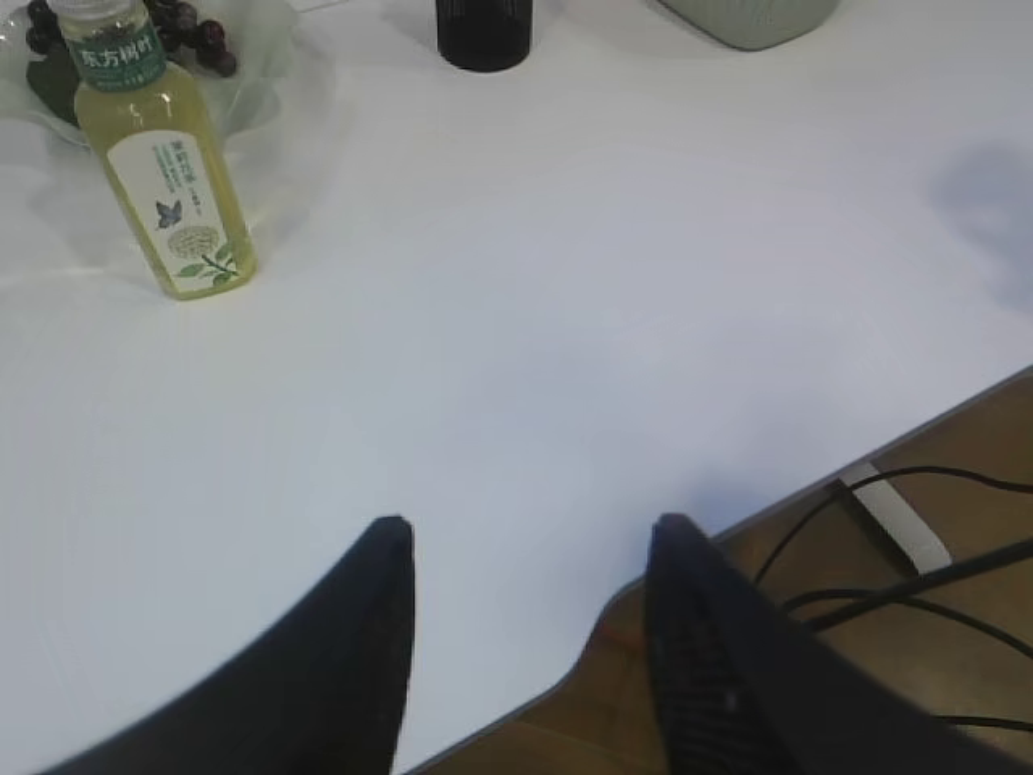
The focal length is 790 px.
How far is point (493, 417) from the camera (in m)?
0.46
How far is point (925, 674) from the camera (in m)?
1.10
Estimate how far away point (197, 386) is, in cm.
46.7
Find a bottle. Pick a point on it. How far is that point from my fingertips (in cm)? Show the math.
Where the fingertips would meet: pixel (532, 569), depth ≈ 12.0 cm
Bottle: pixel (141, 112), depth ≈ 40.2 cm
Forward = object depth - fingertip depth = 40.2 - 12.0 = 28.2 cm
Right of the fingertips ≈ -19.1 cm
Down from the fingertips ≈ -15.6 cm
Distance = √(forward² + right² + down²) = √(28.2² + (-19.1)² + (-15.6)²) = 37.5 cm
